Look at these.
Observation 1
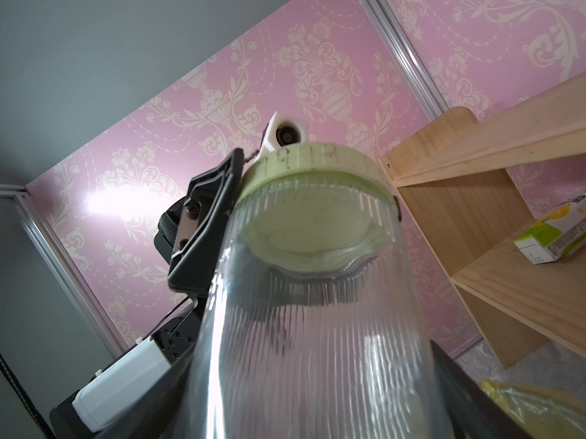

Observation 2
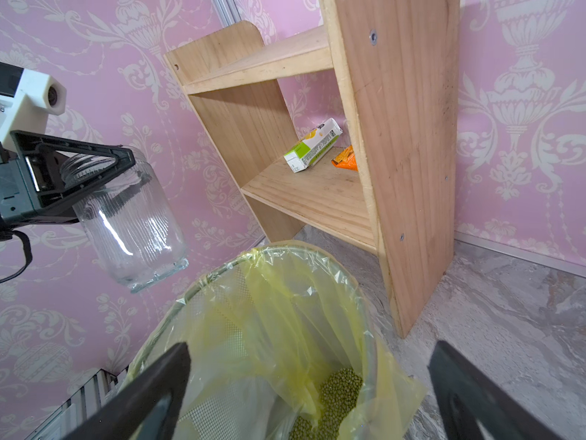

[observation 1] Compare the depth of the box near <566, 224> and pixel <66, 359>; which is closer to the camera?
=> The box near <566, 224>.
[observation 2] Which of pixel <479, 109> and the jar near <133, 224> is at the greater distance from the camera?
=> Pixel <479, 109>.
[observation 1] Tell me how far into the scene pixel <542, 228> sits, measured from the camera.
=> 342 millimeters.
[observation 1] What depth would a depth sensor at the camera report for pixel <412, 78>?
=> 620 millimeters.
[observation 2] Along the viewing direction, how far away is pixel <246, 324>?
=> 325 millimeters.
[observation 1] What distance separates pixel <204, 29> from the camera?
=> 665 millimeters.
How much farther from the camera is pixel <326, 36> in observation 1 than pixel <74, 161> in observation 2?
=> 399 millimeters.
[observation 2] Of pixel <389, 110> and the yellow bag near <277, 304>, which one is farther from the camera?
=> The yellow bag near <277, 304>.
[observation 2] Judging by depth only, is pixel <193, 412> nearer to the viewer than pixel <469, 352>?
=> Yes.
